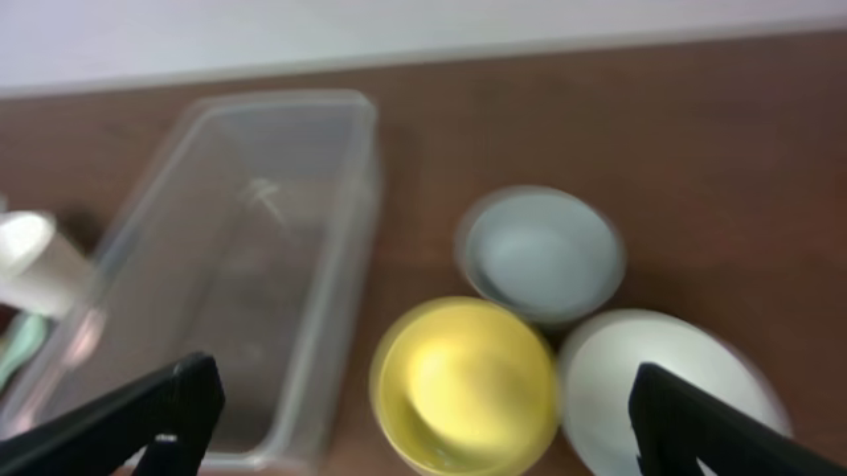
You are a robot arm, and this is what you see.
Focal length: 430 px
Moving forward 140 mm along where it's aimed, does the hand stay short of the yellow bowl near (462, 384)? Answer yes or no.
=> yes
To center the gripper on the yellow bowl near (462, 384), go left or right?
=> right
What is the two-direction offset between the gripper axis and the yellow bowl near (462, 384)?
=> right 31 mm and down 165 mm
